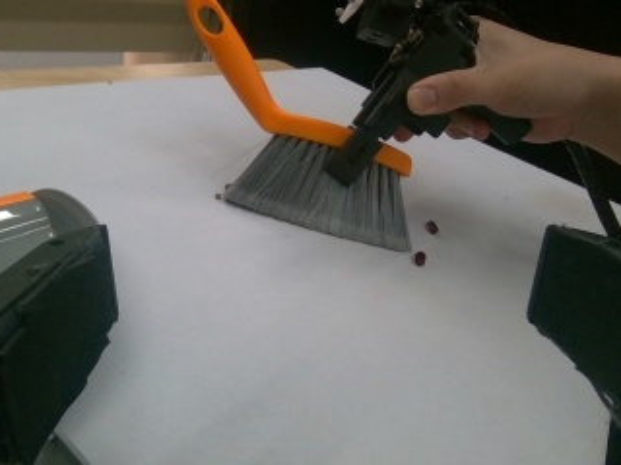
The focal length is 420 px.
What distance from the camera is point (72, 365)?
0.236 feet

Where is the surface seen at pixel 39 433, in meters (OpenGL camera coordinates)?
(-0.043, -0.032, -0.063)

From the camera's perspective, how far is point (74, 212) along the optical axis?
220 mm

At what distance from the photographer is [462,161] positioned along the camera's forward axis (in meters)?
0.530

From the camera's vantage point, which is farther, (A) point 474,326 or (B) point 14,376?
(A) point 474,326

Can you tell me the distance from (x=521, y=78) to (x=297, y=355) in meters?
0.230

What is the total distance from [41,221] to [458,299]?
0.873ft

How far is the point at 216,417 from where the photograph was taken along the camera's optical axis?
0.175 meters

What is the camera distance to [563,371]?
26.4 cm

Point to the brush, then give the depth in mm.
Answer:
(323, 183), 317 mm

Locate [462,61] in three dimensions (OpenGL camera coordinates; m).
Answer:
(0.098, 0.111, -0.279)

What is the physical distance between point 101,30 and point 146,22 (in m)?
0.176

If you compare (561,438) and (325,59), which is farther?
(325,59)

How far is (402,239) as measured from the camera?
33.1 centimetres

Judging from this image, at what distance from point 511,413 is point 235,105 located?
39.7 centimetres

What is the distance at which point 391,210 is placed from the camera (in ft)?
1.089

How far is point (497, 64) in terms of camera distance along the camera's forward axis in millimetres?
288

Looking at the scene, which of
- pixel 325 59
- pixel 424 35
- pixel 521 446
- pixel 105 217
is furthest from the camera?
pixel 325 59
